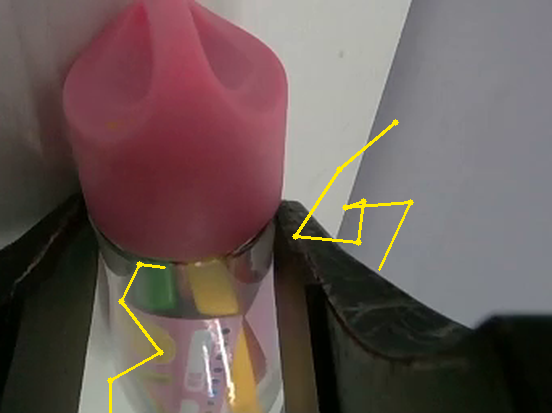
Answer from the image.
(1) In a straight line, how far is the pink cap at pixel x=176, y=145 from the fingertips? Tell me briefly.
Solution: 4.5 cm in a straight line.
